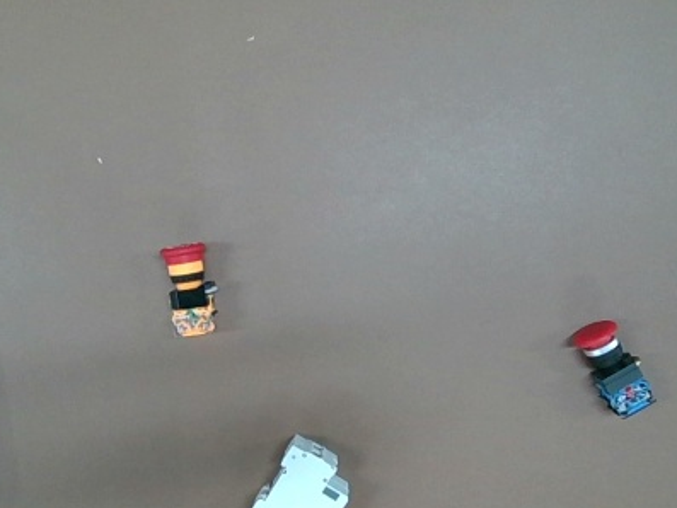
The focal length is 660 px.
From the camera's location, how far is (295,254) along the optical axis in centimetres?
57.6

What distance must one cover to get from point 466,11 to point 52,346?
0.461 m

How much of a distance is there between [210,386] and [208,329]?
0.193 ft

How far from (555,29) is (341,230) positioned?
242 mm

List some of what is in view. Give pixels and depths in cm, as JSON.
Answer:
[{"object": "striped red-capped button", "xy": [190, 285], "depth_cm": 55.2}, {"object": "black-bodied red button", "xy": [611, 367], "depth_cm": 54.6}, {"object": "white breaker", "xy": [299, 490], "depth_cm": 54.6}]

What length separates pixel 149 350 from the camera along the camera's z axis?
1.905 ft

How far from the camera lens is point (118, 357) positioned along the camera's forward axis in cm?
58.1

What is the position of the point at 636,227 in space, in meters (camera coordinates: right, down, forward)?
(0.254, -0.022, 0.568)

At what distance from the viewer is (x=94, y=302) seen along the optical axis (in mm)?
581

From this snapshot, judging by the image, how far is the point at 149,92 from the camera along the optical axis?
57.5 centimetres

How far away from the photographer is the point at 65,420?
22.99 inches

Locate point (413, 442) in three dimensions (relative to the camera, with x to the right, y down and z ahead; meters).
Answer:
(0.067, 0.168, 0.578)

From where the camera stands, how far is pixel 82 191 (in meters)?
0.578

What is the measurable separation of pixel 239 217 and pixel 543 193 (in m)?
0.260

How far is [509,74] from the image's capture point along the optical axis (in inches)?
22.35
